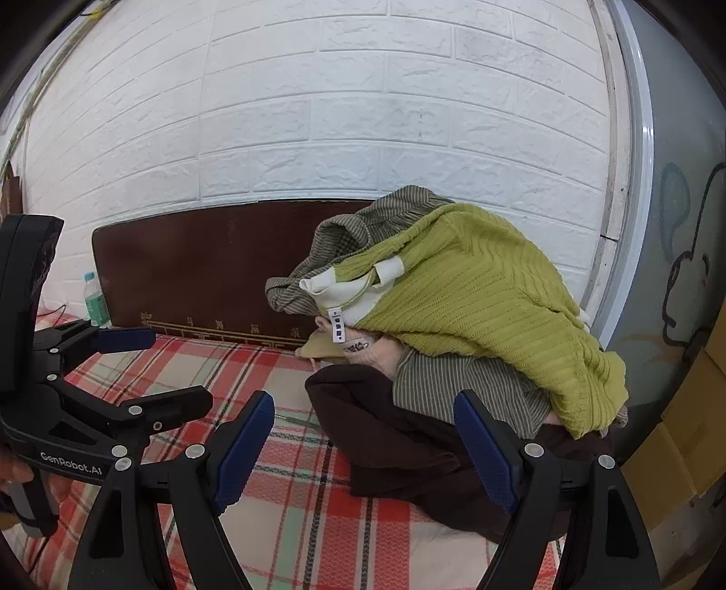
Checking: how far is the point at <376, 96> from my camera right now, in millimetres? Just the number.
293
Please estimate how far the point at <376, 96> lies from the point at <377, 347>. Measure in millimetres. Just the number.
331
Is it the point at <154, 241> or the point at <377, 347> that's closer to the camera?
point at <377, 347>
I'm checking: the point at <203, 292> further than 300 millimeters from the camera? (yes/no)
yes
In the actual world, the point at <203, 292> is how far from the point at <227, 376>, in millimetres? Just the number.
153
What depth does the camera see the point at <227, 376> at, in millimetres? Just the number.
423
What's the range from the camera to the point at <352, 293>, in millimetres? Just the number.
279
